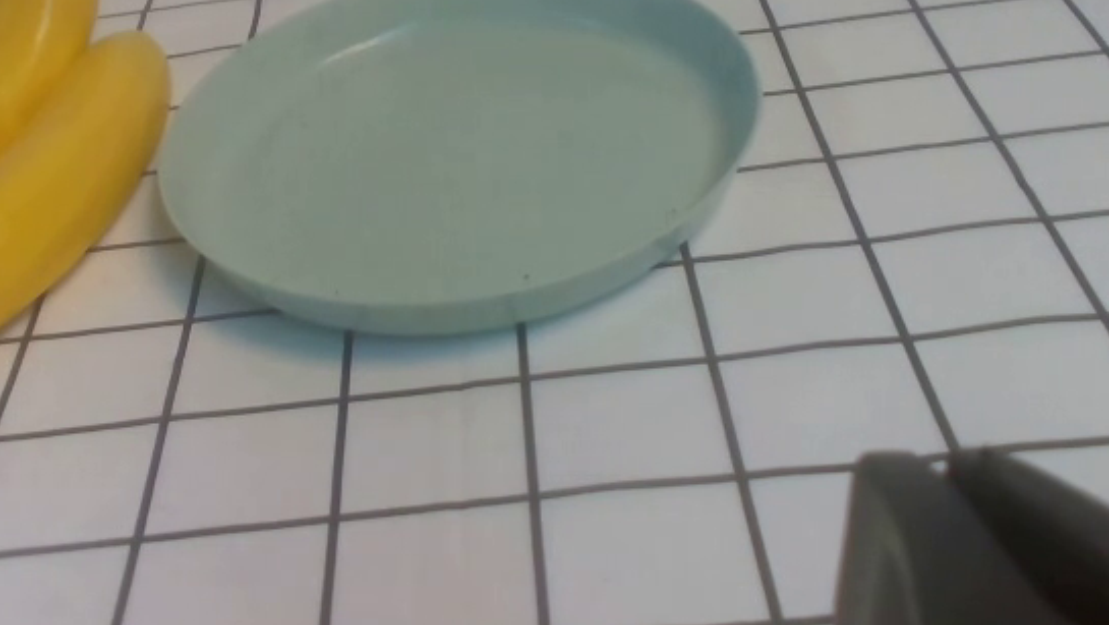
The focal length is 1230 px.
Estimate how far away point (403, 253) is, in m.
0.364
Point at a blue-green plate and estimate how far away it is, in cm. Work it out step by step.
Pixel: (458, 141)
Opposite edges: (159, 189), (757, 114)
Size in the image = √((757 - 159)² + (189 - 114)²) = 603 px
Real size ≈ 18.4 cm
Distance from the camera = focal length · real size / size in the image = 1230 · 18.4 / 603 = 37.5 cm
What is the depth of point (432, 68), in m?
0.443
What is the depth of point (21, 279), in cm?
35.4
